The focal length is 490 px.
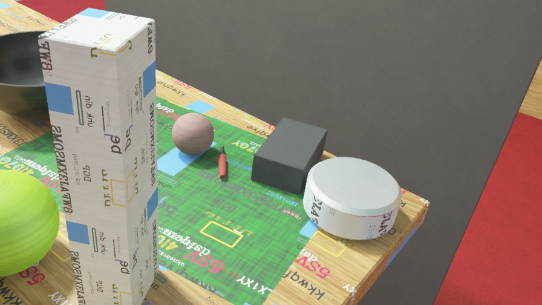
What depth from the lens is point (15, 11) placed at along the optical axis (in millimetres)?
785

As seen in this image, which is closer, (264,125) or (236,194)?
(236,194)

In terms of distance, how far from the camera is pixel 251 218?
1.416 ft

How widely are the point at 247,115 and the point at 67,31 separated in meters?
0.358

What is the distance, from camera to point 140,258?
321 mm

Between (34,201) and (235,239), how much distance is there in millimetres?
156

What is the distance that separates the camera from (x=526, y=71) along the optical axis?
67.8cm

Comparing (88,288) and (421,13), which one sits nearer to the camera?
(88,288)

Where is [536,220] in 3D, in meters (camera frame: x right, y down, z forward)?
(0.943, 0.242, 1.741)

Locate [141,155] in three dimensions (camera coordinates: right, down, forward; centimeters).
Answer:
(-7.6, 0.2, 28.5)

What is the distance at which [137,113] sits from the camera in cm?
26.7

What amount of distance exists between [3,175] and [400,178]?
67.6cm

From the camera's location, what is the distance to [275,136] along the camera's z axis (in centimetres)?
49.3

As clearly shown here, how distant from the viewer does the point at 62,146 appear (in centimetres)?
26.1

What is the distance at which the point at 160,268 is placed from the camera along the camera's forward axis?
0.372 m

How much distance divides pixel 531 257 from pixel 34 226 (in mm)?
1621

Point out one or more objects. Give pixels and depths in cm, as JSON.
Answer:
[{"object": "ball", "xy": [192, 134], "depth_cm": 47.6}, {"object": "plug", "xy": [222, 164], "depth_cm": 48.2}, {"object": "box", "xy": [288, 155], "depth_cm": 46.6}, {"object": "can", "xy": [351, 198], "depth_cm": 41.4}]

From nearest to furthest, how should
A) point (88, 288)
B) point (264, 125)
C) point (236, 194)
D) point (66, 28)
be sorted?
point (66, 28) → point (88, 288) → point (236, 194) → point (264, 125)
